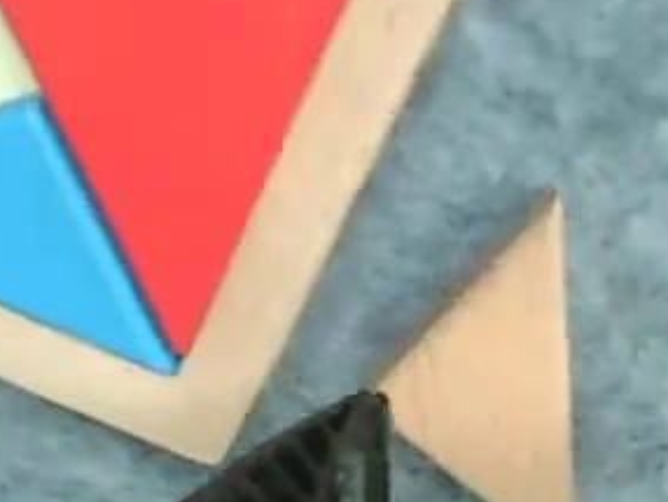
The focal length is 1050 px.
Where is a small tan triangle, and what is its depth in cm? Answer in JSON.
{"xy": [482, 388], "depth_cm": 12.0}
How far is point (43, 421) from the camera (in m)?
0.137
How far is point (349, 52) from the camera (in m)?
0.108
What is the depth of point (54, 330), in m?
0.121
